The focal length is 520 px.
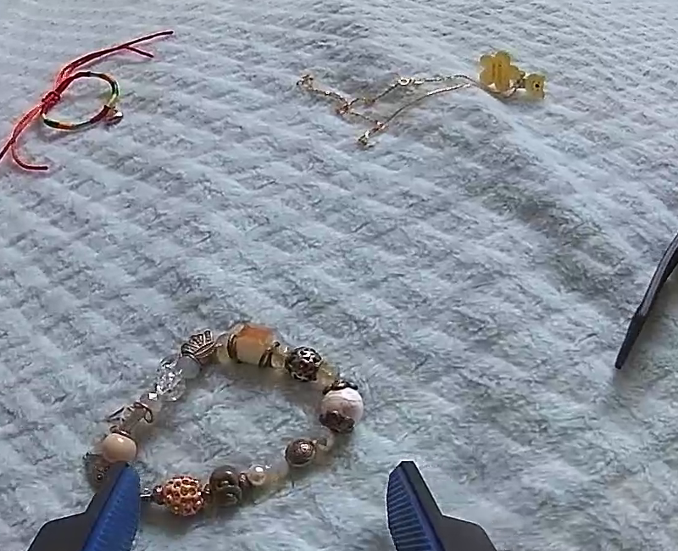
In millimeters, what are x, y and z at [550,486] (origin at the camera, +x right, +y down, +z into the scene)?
(59, 54, 125)

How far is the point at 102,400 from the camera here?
0.149 metres

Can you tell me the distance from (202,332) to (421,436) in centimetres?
7.5

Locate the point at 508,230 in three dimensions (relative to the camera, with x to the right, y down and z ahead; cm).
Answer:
(6.1, -1.7, 18.1)

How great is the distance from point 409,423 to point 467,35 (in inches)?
8.86

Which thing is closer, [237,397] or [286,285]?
[237,397]

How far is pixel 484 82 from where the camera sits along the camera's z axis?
237mm

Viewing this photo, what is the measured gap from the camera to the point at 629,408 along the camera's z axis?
0.137m

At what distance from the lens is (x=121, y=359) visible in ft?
0.515

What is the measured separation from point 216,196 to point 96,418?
0.096 metres

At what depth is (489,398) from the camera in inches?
5.62

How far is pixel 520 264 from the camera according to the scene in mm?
171

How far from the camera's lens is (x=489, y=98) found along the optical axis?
0.730 ft

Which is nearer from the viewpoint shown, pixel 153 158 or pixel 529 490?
pixel 529 490

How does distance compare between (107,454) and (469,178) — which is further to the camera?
(469,178)

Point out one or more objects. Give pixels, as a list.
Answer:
- beaded bracelet (231,422)
- red string bracelet (75,104)

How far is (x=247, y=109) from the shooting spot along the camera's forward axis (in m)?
0.231

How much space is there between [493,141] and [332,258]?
8.7cm
